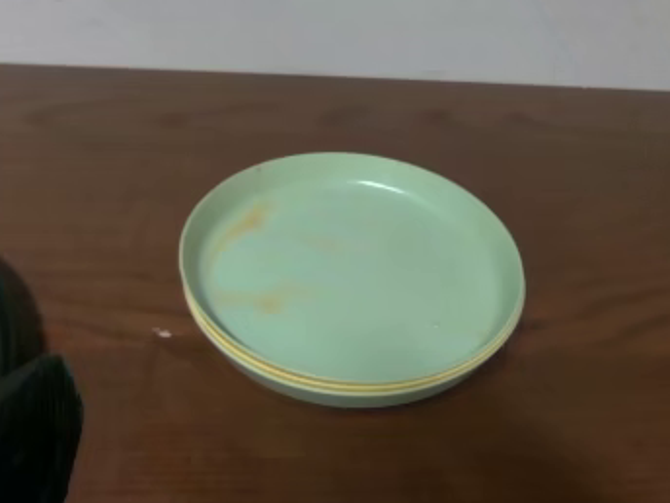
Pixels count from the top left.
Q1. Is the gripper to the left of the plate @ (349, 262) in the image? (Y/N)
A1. N.

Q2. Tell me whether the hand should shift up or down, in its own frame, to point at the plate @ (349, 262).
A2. Down.

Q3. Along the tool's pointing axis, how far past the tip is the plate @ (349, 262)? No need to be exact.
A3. 232 mm.

